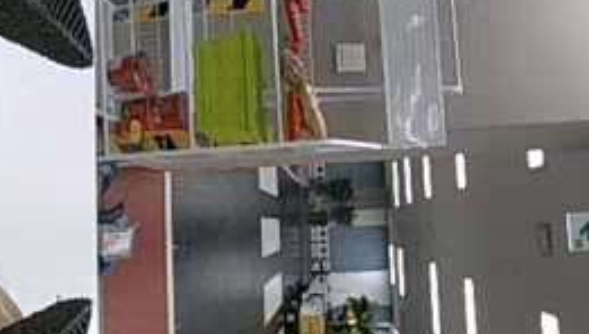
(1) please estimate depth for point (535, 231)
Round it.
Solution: Roughly 4.08 m from the viewpoint.
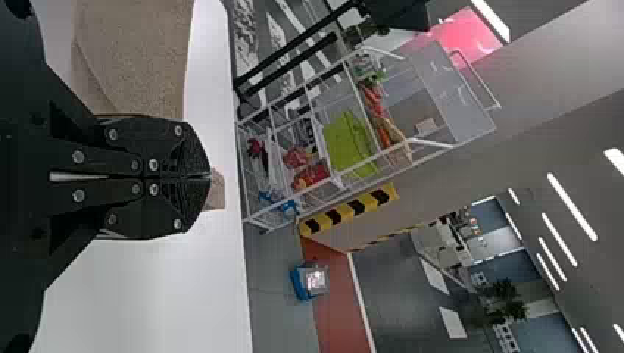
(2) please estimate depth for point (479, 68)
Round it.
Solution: Roughly 2.22 m from the viewpoint.
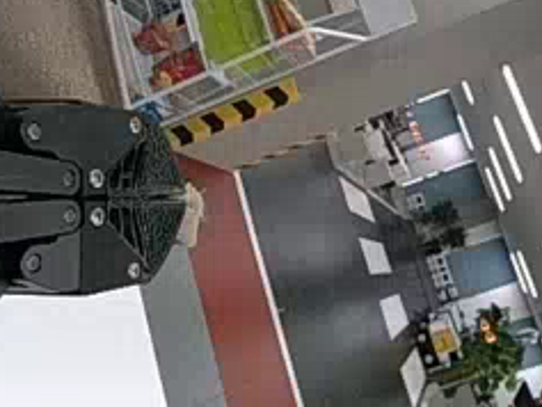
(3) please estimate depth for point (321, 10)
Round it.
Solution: Roughly 2.57 m from the viewpoint.
